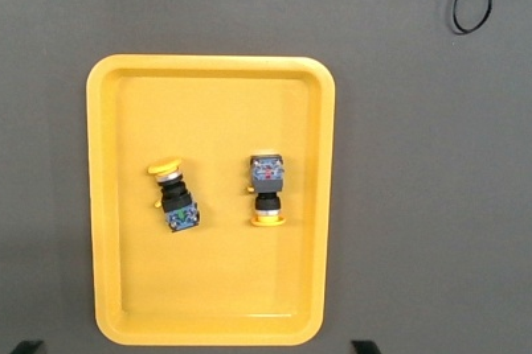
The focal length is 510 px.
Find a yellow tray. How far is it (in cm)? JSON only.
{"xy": [204, 110], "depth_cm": 57.6}
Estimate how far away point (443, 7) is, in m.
0.558
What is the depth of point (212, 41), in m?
0.563
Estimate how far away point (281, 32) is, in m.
0.562
